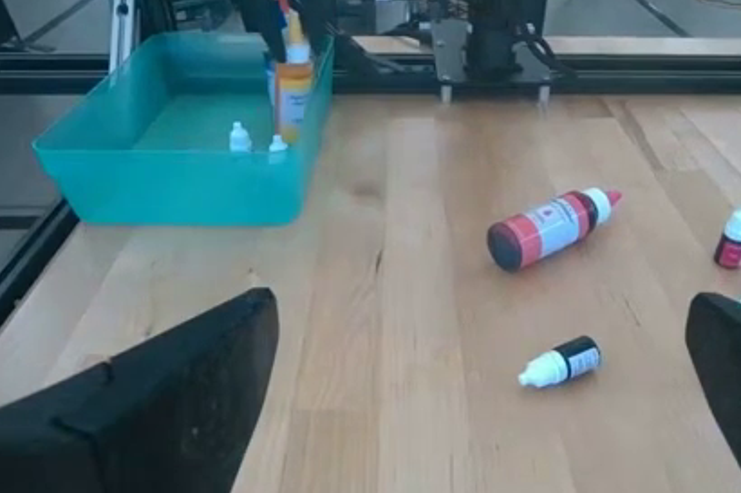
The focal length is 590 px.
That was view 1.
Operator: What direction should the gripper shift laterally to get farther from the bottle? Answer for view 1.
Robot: left
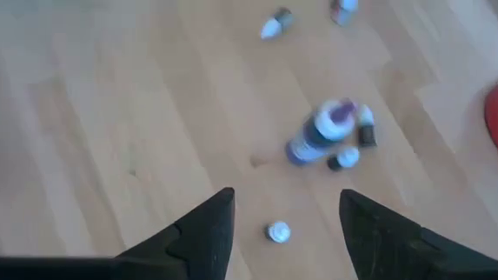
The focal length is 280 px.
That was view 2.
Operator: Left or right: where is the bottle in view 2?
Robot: right
